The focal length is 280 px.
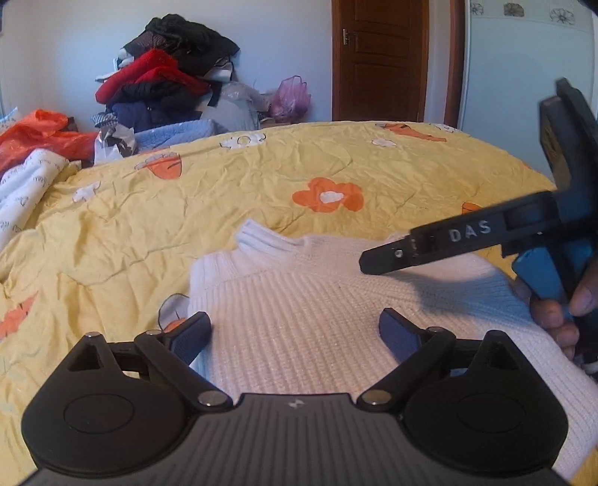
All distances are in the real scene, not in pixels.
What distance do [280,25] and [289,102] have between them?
2.350ft

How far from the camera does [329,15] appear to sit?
1.64 meters

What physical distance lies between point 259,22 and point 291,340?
91.74 inches

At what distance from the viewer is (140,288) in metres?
0.23

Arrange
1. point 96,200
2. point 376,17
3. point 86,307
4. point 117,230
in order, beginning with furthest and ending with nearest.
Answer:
point 376,17
point 96,200
point 117,230
point 86,307

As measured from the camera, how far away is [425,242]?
13.6 cm

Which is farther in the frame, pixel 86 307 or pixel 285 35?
pixel 285 35

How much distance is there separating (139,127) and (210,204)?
1.25m

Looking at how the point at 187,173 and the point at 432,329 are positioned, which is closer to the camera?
the point at 432,329

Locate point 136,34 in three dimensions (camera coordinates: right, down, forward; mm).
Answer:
(-1232, -1666, 1406)

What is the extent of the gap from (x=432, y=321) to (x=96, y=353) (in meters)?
0.16

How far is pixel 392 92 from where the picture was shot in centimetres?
207.4

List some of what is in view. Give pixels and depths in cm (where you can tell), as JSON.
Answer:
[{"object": "white knit sweater", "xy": [299, 310], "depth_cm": 15.4}, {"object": "orange plastic bag", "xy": [41, 134]}, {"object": "yellow flowered bedspread", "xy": [261, 175], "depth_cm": 41.4}, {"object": "white printed quilt", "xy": [22, 194]}, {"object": "wooden door", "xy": [381, 56], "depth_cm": 186.3}]

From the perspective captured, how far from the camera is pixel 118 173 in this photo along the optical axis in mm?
488

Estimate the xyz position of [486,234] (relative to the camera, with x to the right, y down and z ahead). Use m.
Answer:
(0.095, -0.007, 0.116)

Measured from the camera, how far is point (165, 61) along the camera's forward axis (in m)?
1.18

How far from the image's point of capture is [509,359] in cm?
6.7

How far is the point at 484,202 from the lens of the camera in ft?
1.14
